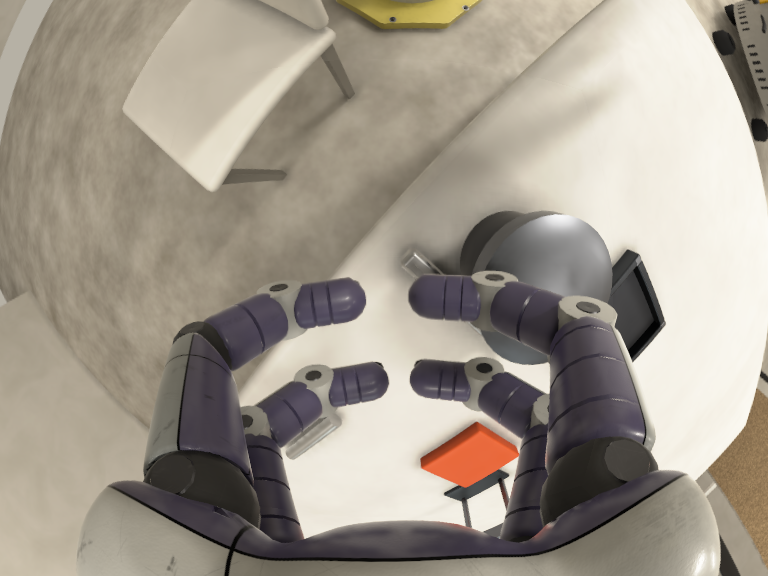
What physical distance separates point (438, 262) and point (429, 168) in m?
0.099

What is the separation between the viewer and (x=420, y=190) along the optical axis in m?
0.279

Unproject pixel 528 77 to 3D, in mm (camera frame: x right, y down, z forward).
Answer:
(154, -224, 228)

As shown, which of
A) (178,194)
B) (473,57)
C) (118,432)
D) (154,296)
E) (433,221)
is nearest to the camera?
(433,221)

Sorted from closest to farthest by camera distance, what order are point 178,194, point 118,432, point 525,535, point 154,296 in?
point 525,535 < point 178,194 < point 154,296 < point 118,432

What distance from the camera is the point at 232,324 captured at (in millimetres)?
118

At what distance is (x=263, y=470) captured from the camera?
10.4 centimetres

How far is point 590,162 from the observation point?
25.4 cm

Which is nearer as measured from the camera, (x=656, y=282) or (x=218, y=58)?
(x=656, y=282)

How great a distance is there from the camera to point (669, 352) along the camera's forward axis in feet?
1.142

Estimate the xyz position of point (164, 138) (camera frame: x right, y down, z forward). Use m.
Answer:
(-0.513, -0.349, 0.483)

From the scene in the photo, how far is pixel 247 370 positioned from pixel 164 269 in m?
0.643

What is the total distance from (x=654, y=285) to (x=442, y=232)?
348mm

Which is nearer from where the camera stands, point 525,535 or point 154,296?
point 525,535

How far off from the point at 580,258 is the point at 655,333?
30.2cm

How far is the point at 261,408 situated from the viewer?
0.143m

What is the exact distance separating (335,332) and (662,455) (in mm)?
1032

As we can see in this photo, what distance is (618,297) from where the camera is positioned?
304 mm

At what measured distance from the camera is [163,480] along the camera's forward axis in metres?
0.040

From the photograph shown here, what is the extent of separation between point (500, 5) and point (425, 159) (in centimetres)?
76.1

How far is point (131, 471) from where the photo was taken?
1.238 meters

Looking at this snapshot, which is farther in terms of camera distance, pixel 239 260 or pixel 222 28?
pixel 239 260

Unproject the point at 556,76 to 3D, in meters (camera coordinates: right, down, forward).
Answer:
(0.189, -0.232, 0.221)
